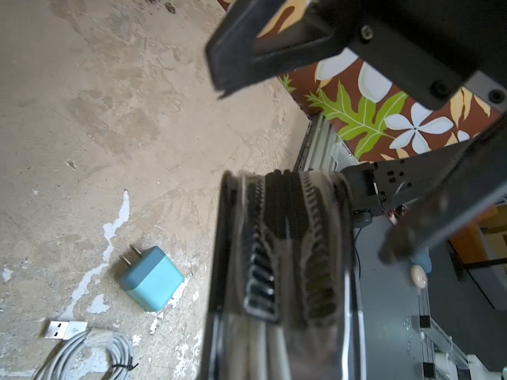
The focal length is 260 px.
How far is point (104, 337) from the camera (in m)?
0.226
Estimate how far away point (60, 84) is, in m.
0.275
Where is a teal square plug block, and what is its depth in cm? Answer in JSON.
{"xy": [152, 280], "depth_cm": 25.1}
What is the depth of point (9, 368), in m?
0.190
